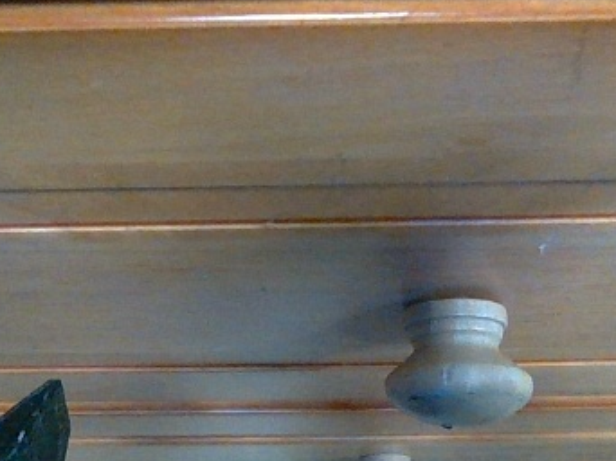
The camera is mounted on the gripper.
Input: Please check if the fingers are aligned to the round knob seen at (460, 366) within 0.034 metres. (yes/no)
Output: Yes.
